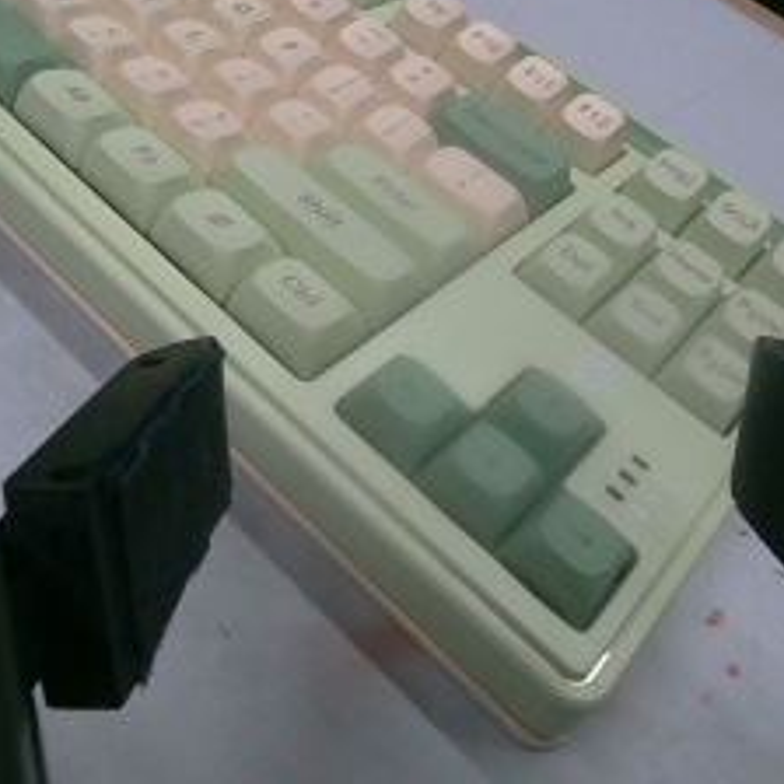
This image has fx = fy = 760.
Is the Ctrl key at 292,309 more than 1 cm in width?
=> Yep
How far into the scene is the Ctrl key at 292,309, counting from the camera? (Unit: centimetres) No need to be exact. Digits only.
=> 14
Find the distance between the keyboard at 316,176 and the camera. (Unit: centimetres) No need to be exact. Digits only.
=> 17
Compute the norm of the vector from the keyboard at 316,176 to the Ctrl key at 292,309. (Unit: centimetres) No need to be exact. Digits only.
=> 4
